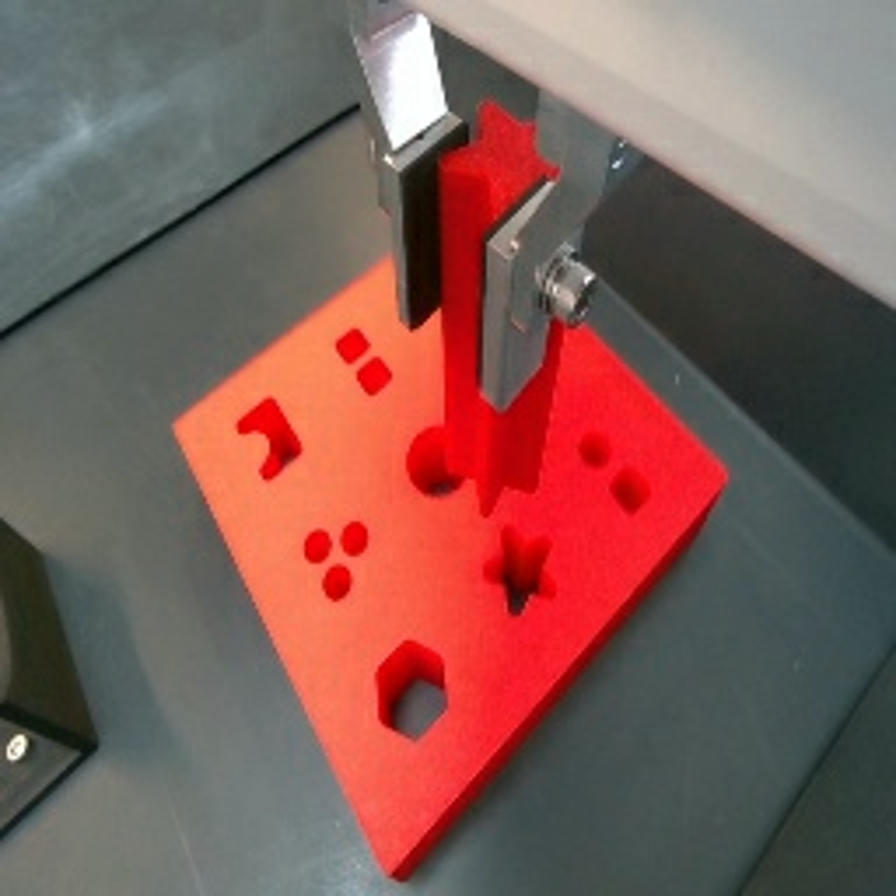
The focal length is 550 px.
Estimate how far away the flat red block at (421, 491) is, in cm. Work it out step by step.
Physical size ~ 23.0 cm
Edge pixels: (283, 338), (579, 664)
Size in the image = sqrt((579 - 283)**2 + (664 - 338)**2) = 440 px
Depth = focal length * physical size / size in the image = 550 * 23.0 / 440 = 28.8 cm
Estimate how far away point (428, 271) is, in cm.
14.8
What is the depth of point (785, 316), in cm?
31.5
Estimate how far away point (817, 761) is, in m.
0.277
